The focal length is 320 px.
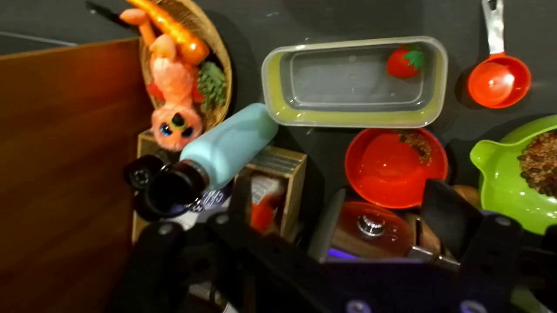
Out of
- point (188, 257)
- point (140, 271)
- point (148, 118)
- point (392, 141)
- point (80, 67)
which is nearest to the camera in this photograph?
point (140, 271)

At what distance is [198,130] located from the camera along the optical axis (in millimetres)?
528

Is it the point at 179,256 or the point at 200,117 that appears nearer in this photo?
the point at 179,256

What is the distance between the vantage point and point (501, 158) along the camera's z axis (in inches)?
17.26

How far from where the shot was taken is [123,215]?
0.585 m

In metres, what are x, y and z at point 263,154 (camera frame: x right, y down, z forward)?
(-0.026, -0.004, 0.547)

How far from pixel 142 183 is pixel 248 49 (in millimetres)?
272

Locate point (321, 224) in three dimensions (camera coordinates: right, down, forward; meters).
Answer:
(0.068, 0.109, 0.507)

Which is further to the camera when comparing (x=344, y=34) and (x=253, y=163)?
(x=253, y=163)

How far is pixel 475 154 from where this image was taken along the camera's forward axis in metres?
0.414

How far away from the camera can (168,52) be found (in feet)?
1.597

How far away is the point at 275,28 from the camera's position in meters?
0.500

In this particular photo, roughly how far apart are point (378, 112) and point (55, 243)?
0.512 m

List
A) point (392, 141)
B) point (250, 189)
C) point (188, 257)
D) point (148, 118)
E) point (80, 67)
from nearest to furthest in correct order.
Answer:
point (188, 257) → point (250, 189) → point (80, 67) → point (392, 141) → point (148, 118)

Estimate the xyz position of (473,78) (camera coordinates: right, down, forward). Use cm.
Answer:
(26.0, -10.4, 42.7)

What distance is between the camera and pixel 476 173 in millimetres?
482

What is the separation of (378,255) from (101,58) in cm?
47.9

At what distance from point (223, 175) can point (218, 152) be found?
32 millimetres

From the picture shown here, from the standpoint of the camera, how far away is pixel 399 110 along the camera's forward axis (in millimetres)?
472

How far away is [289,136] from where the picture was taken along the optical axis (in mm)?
566

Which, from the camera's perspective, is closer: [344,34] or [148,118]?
[344,34]

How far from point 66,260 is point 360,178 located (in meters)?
0.479

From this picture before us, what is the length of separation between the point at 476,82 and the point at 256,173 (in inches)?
13.64
